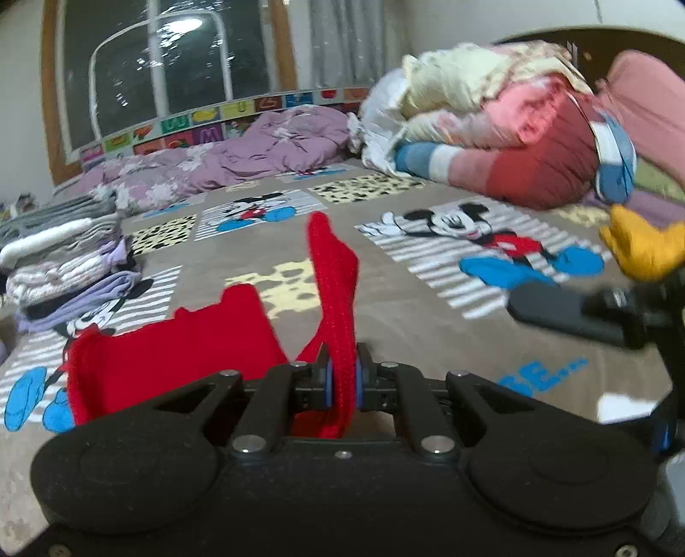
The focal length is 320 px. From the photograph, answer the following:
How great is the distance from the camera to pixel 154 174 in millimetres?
1208

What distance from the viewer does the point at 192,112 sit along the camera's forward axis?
1367 millimetres

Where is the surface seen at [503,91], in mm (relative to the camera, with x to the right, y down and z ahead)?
(346, -403, 547)

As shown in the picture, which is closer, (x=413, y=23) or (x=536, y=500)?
(x=536, y=500)

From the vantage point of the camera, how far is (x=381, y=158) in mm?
1001

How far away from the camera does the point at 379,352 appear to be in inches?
10.08

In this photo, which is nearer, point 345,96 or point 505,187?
point 505,187

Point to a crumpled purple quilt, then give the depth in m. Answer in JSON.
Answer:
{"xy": [257, 146], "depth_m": 1.367}

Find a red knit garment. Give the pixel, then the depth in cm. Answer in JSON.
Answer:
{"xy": [171, 343], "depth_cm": 26.5}

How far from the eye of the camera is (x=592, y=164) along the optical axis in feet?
1.555

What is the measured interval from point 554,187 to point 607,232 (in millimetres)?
169

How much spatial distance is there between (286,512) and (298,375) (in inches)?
2.41

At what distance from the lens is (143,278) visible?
46.8 centimetres

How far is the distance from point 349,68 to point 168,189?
3.852 ft

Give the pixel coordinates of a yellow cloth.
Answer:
[642, 249]

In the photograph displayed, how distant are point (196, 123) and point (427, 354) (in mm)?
1664

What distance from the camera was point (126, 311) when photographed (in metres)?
0.361

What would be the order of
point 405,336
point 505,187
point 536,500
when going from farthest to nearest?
point 505,187 → point 405,336 → point 536,500

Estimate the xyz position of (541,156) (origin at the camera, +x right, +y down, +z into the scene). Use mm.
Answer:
(384, -233, 504)

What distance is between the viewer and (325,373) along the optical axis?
10.8 cm

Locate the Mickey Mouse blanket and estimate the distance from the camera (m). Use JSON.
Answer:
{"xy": [428, 326], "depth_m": 0.279}
